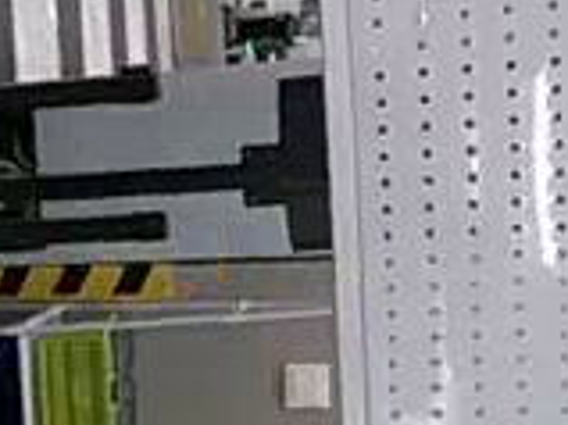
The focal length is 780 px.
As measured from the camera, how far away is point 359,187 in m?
0.485

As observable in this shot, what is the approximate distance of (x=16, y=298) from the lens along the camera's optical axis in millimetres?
2126

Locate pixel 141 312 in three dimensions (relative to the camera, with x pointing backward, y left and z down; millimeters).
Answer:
(-2169, 410, 283)

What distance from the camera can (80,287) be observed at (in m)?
2.136

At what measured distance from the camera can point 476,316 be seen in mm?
494

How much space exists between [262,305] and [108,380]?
48.2cm

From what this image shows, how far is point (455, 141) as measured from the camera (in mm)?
481

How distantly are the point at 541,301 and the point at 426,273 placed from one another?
0.227 feet

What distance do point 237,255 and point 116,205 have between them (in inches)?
14.80

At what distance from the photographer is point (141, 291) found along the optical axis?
2107 mm

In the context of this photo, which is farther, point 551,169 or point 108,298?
point 108,298

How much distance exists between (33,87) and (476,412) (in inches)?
55.16

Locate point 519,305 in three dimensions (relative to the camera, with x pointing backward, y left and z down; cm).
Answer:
(-49.6, -14.0, 5.6)

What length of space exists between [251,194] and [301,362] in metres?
0.880

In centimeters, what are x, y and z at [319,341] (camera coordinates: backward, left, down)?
(-214.9, -8.8, 34.9)

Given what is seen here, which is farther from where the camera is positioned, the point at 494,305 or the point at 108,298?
the point at 108,298

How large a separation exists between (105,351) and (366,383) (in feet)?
4.868

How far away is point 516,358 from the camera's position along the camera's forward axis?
495mm

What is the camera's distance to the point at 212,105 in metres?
2.147

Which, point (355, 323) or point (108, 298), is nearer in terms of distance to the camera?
point (355, 323)

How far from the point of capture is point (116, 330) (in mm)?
1951
